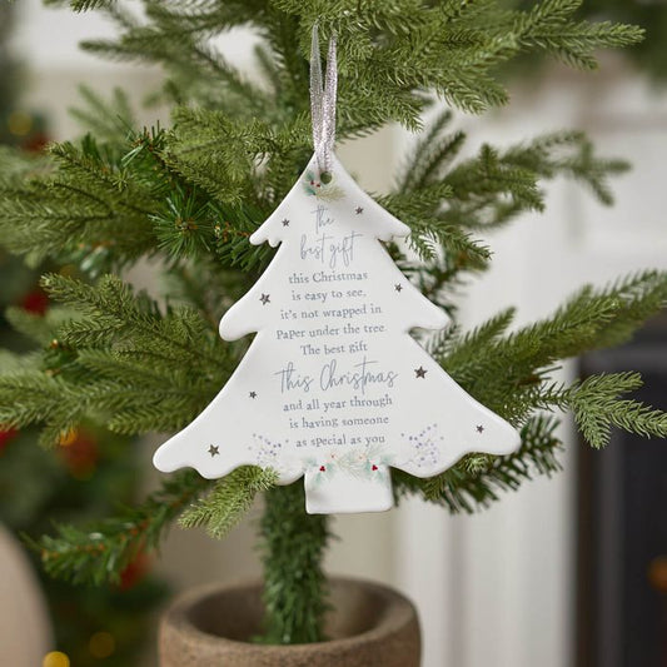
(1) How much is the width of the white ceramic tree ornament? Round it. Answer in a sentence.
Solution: I'd put it at 9cm.
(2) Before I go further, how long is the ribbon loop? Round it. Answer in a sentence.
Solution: It comes to about 4cm.
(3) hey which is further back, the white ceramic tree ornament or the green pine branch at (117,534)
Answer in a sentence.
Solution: The green pine branch is further.
